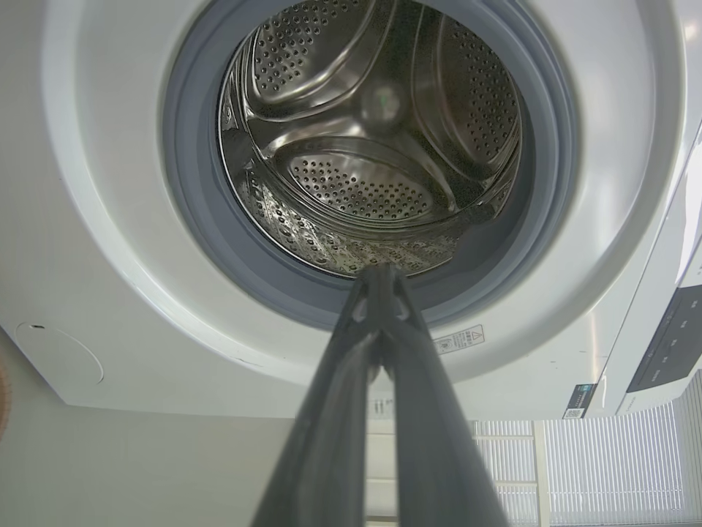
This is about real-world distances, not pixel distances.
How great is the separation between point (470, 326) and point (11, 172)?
45.0 cm

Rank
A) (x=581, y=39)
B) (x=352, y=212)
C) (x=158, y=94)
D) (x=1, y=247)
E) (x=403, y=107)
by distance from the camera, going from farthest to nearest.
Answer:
(x=352, y=212) → (x=403, y=107) → (x=1, y=247) → (x=158, y=94) → (x=581, y=39)

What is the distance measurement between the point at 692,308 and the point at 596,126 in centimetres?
22.5

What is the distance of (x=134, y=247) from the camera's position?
14.80 inches

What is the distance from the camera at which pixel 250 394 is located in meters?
0.46

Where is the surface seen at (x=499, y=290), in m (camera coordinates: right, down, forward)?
(0.147, 0.028, 0.347)

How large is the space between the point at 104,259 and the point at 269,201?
1.155ft

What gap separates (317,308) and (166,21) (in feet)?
0.91

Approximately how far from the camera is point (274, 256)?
424mm

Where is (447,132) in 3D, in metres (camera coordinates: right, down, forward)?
(0.173, -0.238, 0.634)

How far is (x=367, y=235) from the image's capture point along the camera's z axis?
75.4 cm

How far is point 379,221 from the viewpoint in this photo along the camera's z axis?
2.509ft

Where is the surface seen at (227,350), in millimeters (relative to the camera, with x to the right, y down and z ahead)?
(-138, 99, 426)

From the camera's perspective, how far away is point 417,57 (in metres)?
0.57

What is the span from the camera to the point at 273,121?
669 millimetres

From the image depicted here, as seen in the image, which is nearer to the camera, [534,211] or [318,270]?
[534,211]

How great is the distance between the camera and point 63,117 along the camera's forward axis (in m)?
0.30

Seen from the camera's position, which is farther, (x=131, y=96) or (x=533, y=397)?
(x=533, y=397)

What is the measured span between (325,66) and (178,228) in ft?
1.33

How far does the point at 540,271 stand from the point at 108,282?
0.43 m

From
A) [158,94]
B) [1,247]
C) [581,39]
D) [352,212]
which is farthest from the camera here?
[352,212]

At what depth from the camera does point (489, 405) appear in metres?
0.42
